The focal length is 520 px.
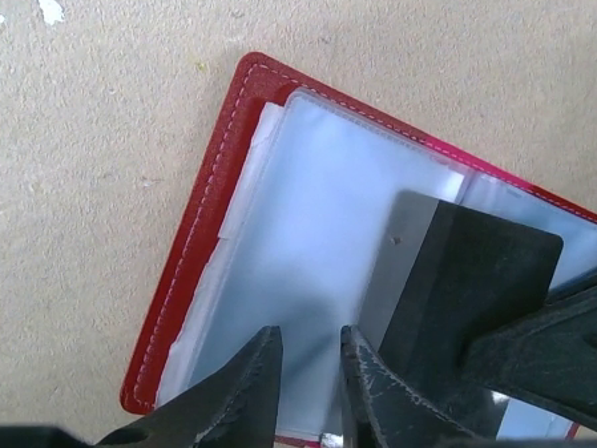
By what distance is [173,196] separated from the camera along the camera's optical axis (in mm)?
144

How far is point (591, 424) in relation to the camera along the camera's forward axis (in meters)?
0.14

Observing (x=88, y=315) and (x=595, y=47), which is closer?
(x=88, y=315)

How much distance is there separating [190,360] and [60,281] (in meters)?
0.04

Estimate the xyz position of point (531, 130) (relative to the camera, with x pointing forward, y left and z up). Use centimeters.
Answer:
(16.7, -7.7, 3.1)

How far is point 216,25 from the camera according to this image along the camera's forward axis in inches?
5.54

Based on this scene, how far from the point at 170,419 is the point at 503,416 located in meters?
0.12

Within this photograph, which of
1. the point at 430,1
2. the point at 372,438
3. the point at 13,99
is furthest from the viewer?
the point at 430,1

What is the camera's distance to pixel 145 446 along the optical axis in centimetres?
6.7

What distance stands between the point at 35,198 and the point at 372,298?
0.310 feet

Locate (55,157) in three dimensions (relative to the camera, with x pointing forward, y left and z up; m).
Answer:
(0.136, 0.061, 0.017)

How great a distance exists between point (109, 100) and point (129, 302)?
0.05m

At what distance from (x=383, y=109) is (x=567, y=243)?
77 millimetres

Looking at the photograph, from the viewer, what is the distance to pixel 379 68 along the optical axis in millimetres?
152

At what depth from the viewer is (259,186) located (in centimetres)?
13.9

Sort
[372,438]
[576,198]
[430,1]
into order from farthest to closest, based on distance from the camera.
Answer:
[576,198]
[430,1]
[372,438]

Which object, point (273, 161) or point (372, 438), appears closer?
point (372, 438)

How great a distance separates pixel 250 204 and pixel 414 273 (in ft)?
0.17

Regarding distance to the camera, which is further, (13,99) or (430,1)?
(430,1)

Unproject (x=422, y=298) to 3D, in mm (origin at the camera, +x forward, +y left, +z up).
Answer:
(151, -37, -22)

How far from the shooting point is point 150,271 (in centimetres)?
14.5

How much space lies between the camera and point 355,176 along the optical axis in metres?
0.14

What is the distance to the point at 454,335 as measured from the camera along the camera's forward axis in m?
0.15
